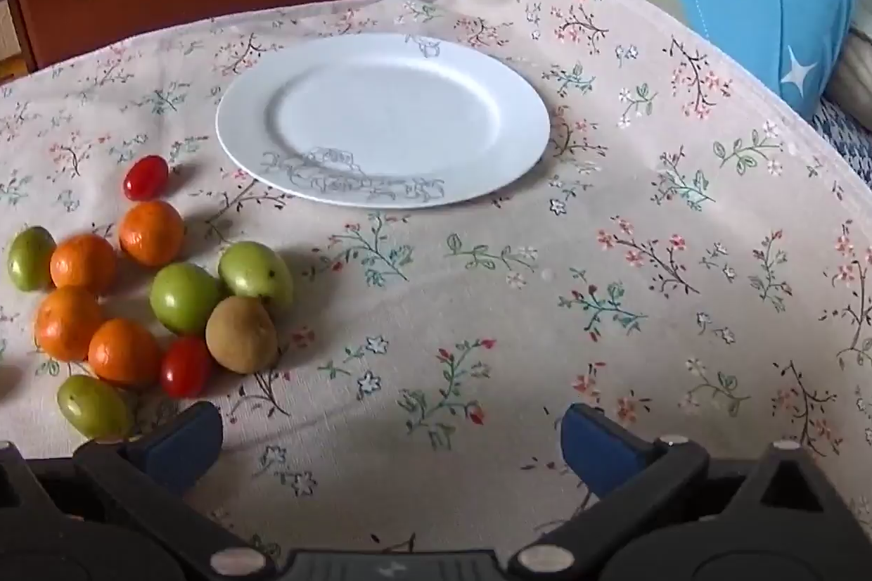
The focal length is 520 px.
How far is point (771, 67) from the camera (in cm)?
21.3
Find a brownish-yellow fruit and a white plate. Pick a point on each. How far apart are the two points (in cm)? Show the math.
Brownish-yellow fruit: pixel (240, 327), depth: about 18.8 cm
White plate: pixel (376, 121), depth: about 31.5 cm
Offset across the image: about 12.6 cm
Depth offset = 31.5 - 18.8 = 12.7 cm
Total distance = sqrt(offset across the image^2 + depth offset^2) = sqrt(12.6^2 + 12.7^2) = 17.9 cm
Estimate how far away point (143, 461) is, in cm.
9.0
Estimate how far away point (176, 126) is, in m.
0.317
